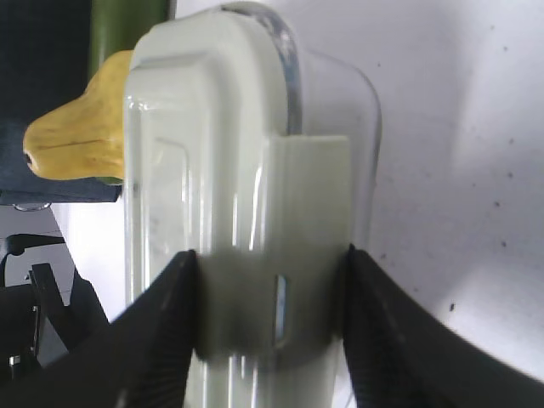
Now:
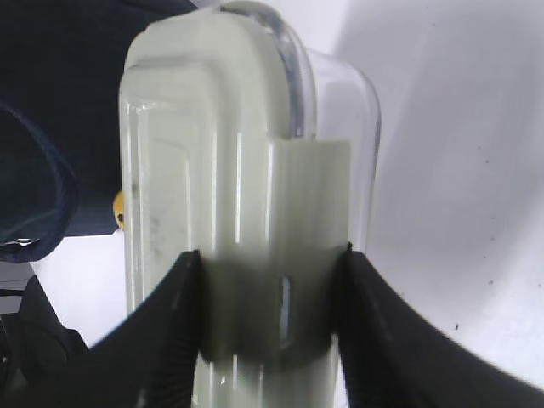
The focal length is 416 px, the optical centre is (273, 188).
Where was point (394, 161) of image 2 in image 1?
[365, 68]
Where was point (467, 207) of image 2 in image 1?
[461, 128]
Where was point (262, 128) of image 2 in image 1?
moved
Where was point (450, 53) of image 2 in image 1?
out of view
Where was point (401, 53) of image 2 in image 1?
out of view
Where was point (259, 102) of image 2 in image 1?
moved
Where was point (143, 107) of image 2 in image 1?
moved
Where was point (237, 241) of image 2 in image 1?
moved
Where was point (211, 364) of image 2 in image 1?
moved
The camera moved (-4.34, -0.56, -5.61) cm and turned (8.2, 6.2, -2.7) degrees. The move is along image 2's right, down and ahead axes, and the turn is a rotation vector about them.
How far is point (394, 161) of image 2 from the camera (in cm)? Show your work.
Same point in image 1: (365, 68)
Lens distortion: small
Corrected for the turn = (365, 68) rotated by (-8.2, -6.2, 2.7) degrees = (321, 135)
Disparity in x = 321 − 394 = -73 px
Pixels from centre = 321 − 273 = 48 px
Depth = (focal length × move right − pixels from centre × move ahead) / disparity = (416 × (-4.34) − 48 × (-5.61)) / (-73) = (-1805.44 − (-269.28)) / (-73) = -1536.16 / (-73) = 21.0 cm
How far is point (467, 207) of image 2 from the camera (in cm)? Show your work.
Same point in image 1: (461, 128)
Lens distortion: small
Corrected for the turn = (461, 128) rotated by (-8.2, -6.2, 2.7) degrees = (409, 197)
Disparity in x = 409 − 467 = -58 px
Pixels from centre = 409 − 273 = 136 px
Depth = (focal length × move right − pixels from centre × move ahead) / disparity = (416 × (-4.34) − 136 × (-5.61)) / (-58) = (-1805.44 − (-762.96)) / (-58) = -1042.48 / (-58) = 18.0 cm
